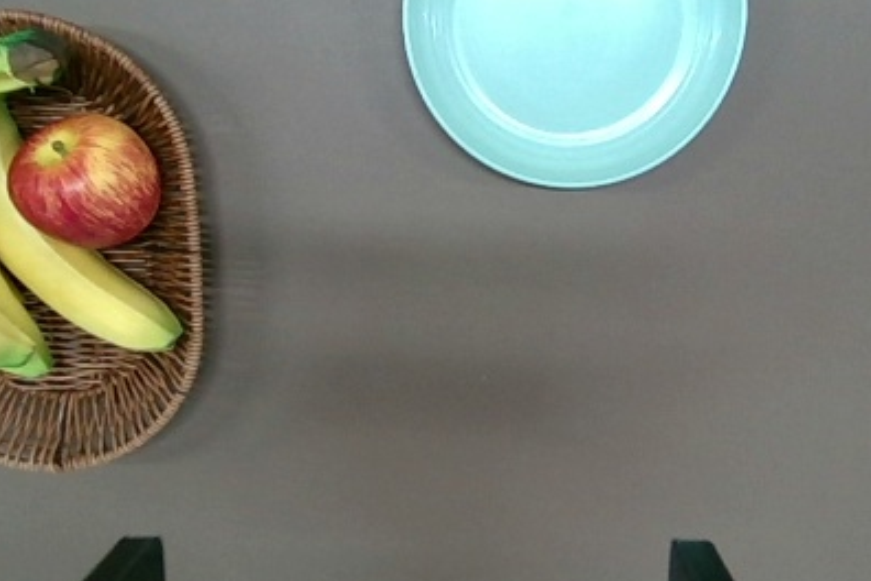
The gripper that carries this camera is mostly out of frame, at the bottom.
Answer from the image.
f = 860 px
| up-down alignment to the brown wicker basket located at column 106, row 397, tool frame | 2.9 inches down |
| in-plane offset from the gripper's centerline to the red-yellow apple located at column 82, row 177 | 7.9 inches to the left, then 2.7 inches up |
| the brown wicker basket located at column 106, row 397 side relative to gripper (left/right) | left |
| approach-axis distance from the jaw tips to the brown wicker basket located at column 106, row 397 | 14.7 inches |
